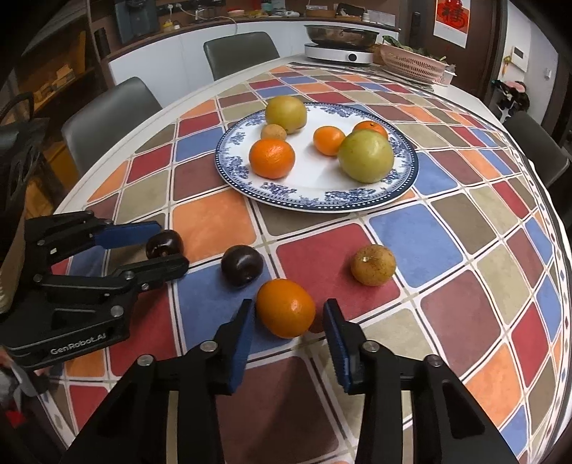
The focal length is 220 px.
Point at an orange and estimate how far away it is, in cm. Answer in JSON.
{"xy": [285, 306], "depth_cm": 10.7}
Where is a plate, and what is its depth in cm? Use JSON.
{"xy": [316, 186], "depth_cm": 18.5}
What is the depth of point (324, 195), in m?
0.168
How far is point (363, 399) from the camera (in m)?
0.099
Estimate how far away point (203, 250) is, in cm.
15.8
